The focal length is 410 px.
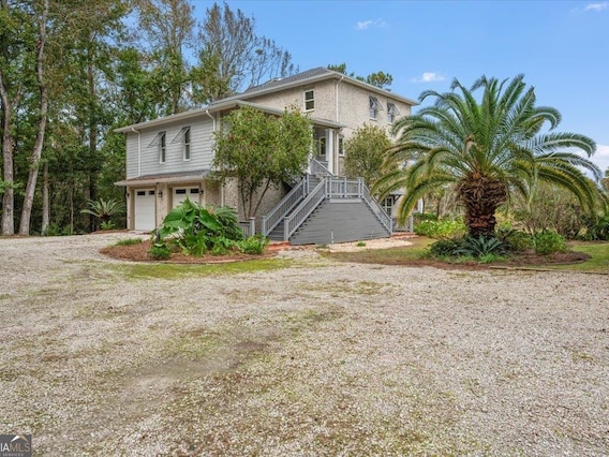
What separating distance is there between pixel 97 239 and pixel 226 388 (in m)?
15.7

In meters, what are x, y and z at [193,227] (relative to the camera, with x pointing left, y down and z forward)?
(3.41, -0.02, 12.64)

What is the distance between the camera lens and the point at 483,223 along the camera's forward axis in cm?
1165

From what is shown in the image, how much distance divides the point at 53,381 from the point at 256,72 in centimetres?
3183

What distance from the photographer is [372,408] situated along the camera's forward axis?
2.90 m

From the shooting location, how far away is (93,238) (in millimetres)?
17131

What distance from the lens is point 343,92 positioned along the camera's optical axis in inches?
850

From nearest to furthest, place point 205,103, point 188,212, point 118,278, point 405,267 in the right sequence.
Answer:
point 118,278, point 405,267, point 188,212, point 205,103

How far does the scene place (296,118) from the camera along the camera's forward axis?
15143mm

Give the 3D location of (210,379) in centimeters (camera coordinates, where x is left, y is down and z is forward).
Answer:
(78, 124, 340)

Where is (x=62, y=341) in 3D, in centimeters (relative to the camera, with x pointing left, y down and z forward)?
(254, 119, 434)

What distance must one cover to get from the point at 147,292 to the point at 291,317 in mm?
2976

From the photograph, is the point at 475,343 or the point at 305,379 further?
the point at 475,343

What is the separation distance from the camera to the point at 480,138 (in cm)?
1093

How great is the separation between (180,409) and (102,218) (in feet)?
78.0

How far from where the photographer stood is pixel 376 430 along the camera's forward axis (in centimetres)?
261

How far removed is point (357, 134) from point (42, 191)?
20.8 metres

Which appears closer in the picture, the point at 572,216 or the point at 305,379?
the point at 305,379

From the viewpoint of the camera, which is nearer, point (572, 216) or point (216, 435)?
point (216, 435)

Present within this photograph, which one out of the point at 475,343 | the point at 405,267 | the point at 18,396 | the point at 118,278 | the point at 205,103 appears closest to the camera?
the point at 18,396

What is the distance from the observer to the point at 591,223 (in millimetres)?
18804

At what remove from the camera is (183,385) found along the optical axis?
329 centimetres

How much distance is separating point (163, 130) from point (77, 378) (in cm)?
1887
